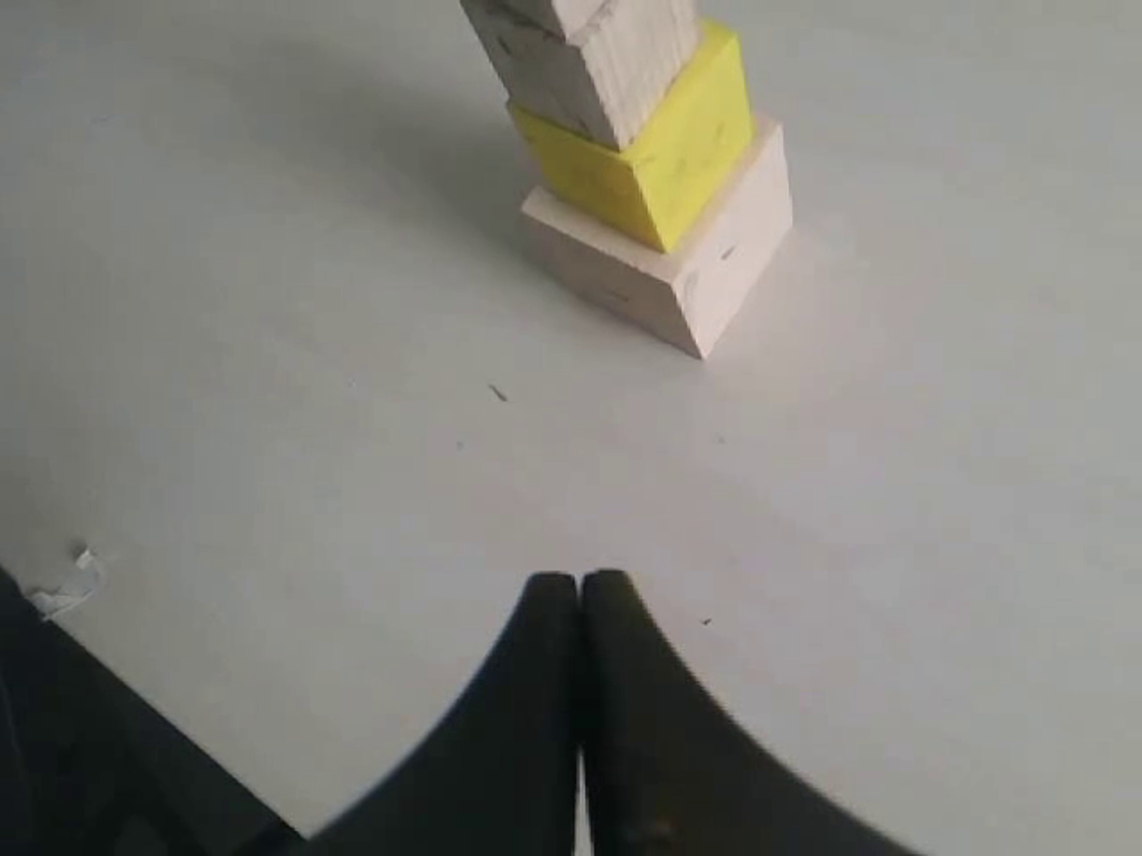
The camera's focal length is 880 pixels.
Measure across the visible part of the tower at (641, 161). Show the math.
True span ≈ 10.5 cm
Opposite edges: (530, 194), (775, 123)
Apparent span = √((775 − 530)² + (194 − 123)²) = 255 px
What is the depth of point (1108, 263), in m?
0.38
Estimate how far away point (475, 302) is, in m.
0.47
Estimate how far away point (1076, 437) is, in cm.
35.7
